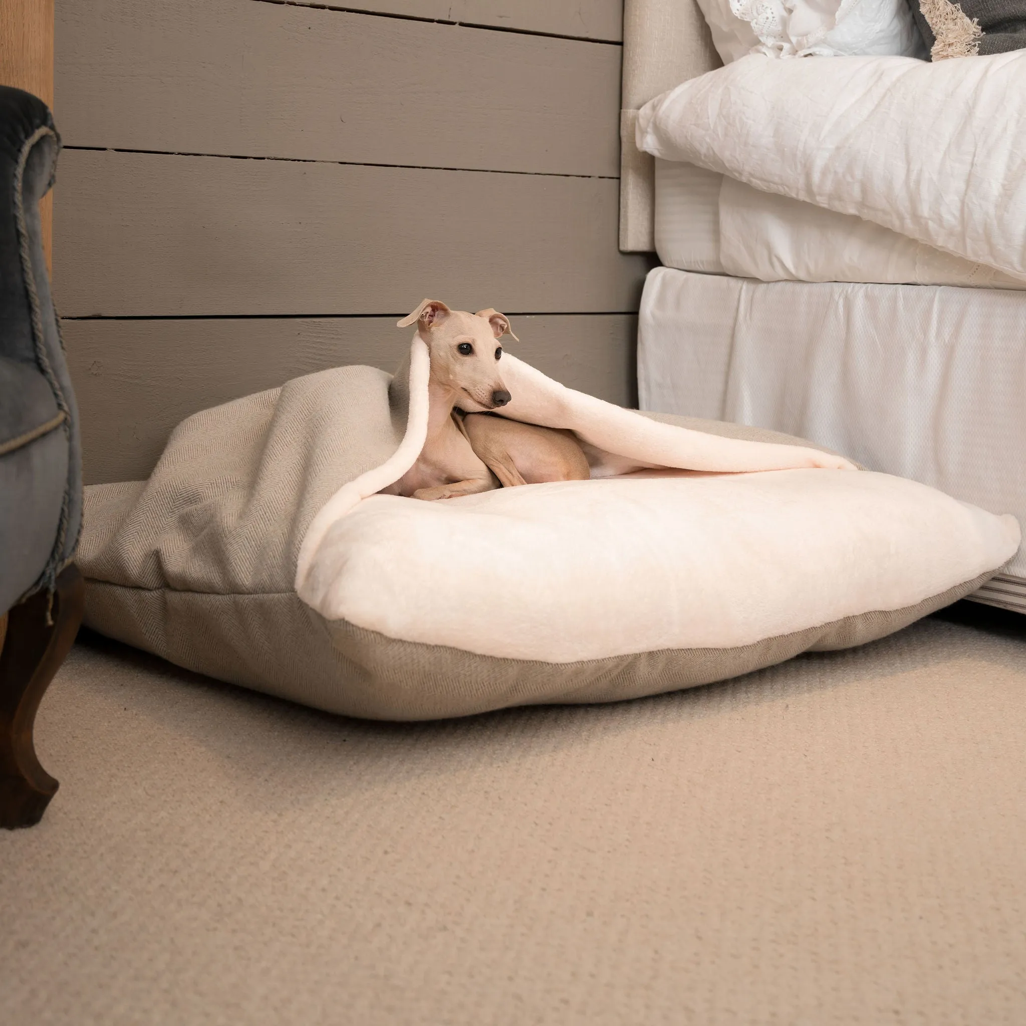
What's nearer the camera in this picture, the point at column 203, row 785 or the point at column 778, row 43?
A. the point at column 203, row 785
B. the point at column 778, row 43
A
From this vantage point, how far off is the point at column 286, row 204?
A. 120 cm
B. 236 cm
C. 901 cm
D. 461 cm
B
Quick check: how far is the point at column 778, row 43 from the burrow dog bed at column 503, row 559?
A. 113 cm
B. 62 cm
A
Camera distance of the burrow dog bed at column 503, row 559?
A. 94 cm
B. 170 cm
B
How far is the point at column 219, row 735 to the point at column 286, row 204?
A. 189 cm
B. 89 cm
B
